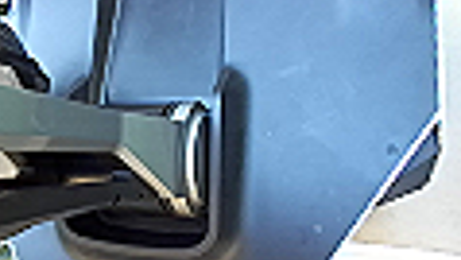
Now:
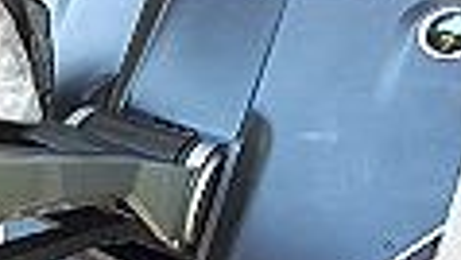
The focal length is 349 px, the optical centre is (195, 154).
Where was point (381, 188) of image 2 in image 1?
[367, 98]
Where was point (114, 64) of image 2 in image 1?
[83, 67]
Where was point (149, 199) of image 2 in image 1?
[141, 152]
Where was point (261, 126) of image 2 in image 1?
[236, 77]
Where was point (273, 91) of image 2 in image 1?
[238, 44]
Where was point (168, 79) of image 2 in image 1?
[139, 69]
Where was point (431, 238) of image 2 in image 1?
[431, 127]
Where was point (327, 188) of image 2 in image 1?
[316, 115]
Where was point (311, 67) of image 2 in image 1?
[268, 11]
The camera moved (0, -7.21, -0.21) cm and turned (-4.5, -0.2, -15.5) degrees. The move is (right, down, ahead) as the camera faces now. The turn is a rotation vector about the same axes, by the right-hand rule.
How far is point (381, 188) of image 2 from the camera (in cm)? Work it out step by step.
Match in image 1: (367, 98)
Lens distortion: small
Corrected for the turn = (367, 98) rotated by (4.5, 0.2, 15.5) degrees = (383, 119)
Parallax in y = 119 - 188 = -69 px
Pixels from centre = 119 - 154 = -35 px
Depth = (focal length * move down - pixels from centre * move ahead) / parallax = (349 * (-7.21) - (-35) * (-0.21)) / (-69) = (-2516.29 - 7.35) / (-69) = -2523.64 / (-69) = 36.6 cm
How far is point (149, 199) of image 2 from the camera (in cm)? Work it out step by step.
Match in image 1: (141, 152)
Lens distortion: small
Corrected for the turn = (141, 152) rotated by (4.5, 0.2, 15.5) degrees = (148, 111)
Parallax in y = 111 - 199 = -88 px
Pixels from centre = 111 - 154 = -43 px
Depth = (focal length * move down - pixels from centre * move ahead) / parallax = (349 * (-7.21) - (-43) * (-0.21)) / (-88) = (-2516.29 - 9.03) / (-88) = -2525.32 / (-88) = 28.7 cm
